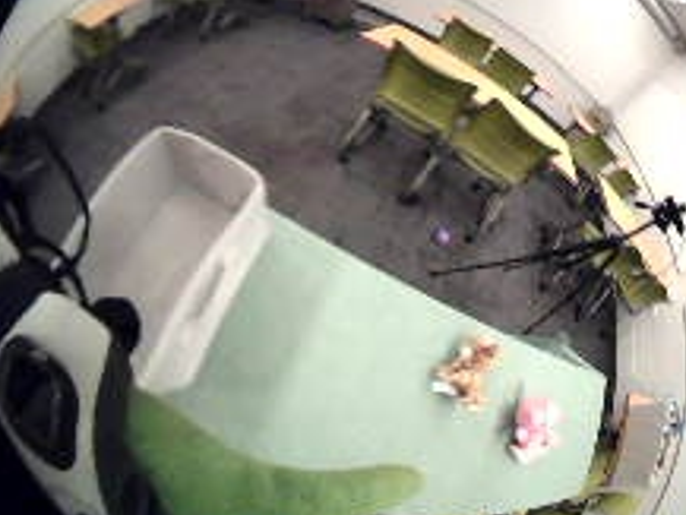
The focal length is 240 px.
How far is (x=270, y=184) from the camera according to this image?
55.34 inches

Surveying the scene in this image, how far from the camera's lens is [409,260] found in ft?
4.383

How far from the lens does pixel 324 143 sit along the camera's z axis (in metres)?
1.598

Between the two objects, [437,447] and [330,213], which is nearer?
[437,447]

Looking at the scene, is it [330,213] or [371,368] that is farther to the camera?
[330,213]

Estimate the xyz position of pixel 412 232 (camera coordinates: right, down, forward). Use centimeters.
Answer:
(42.2, -15.7, 141.4)

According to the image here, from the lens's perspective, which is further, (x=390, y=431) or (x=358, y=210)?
(x=358, y=210)

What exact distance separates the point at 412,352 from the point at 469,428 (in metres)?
0.209

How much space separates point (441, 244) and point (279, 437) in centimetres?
134.3

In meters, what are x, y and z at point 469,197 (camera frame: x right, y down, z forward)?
(0.930, -0.457, 1.588)

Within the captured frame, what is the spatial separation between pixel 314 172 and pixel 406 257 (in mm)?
790

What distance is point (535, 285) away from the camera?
4.482ft

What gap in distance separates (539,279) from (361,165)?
60.98 inches

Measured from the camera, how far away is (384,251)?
4.389ft

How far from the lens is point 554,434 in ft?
1.150

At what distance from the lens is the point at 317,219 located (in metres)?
1.357

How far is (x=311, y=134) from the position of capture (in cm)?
162.2

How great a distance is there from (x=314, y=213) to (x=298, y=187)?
0.670ft

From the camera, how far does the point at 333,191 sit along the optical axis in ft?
4.756

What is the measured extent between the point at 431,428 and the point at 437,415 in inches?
1.08

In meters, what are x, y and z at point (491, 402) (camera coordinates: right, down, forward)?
(0.300, 0.311, 0.387)
